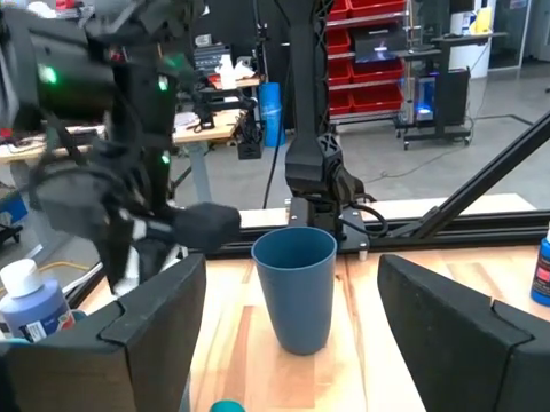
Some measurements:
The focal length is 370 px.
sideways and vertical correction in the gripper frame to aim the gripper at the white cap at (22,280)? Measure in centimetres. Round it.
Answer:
Move the gripper 21 cm to the left and 11 cm down.
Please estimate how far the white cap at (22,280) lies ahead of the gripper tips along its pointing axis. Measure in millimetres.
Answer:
175 mm or so.
